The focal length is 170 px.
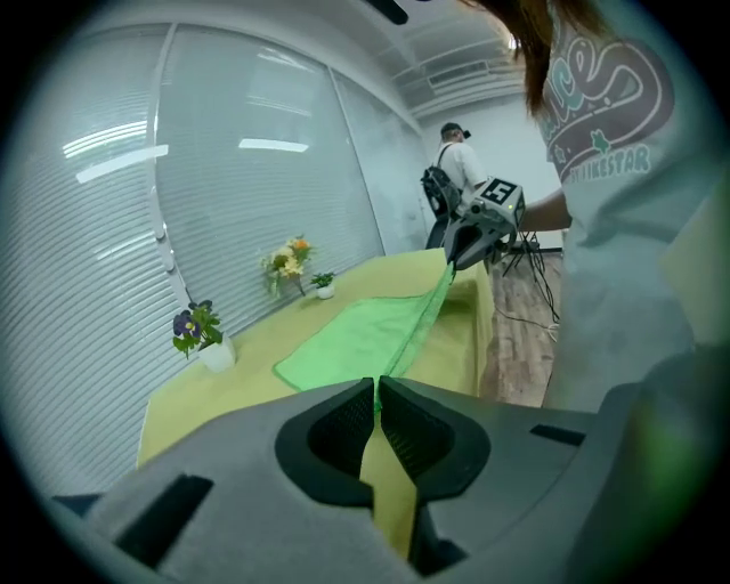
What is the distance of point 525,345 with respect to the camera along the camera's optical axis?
950 mm

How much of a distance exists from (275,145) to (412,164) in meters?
1.756

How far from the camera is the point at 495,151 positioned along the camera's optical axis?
1.826 m

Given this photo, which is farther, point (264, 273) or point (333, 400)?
point (264, 273)

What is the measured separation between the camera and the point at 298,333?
1.223 feet

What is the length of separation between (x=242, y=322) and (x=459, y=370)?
607 mm

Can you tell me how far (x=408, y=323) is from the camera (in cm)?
29.4

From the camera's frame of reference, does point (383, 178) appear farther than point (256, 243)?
Yes

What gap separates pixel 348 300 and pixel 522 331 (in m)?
1.422

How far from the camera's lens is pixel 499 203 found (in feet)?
0.768

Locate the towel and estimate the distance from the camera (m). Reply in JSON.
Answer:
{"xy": [355, 337], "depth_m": 0.302}

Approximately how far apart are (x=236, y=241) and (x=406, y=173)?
174.9cm

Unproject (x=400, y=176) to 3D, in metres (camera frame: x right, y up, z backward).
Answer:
(0.301, 1.119, -1.466)

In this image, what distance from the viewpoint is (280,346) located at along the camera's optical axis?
0.339m

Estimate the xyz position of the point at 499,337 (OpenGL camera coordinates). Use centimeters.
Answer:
(100.1, -35.2, -112.8)

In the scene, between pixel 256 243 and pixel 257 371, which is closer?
pixel 257 371

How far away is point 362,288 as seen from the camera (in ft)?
1.823

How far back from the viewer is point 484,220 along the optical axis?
0.873ft
